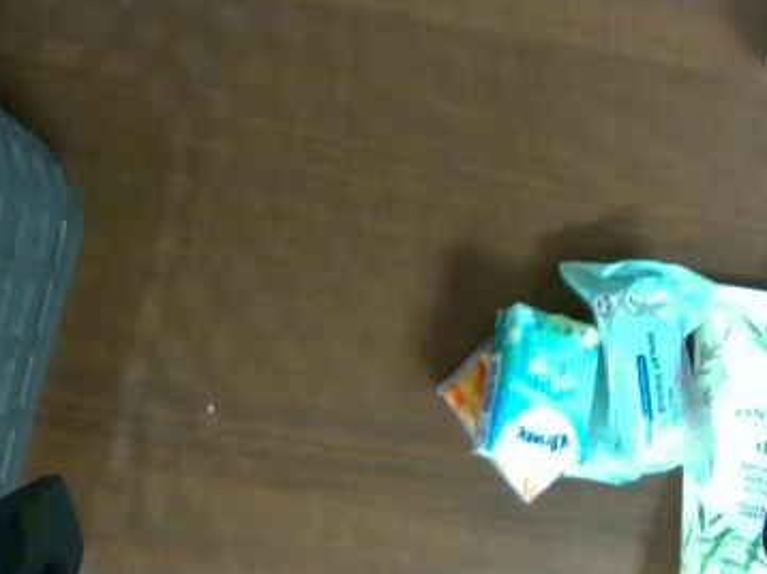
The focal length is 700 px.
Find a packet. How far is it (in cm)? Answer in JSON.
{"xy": [648, 296], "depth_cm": 35.7}
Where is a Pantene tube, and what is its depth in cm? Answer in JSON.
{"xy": [761, 335], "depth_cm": 37.2}
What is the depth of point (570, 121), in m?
0.406
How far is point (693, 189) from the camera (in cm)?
40.4
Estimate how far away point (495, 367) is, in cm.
34.8
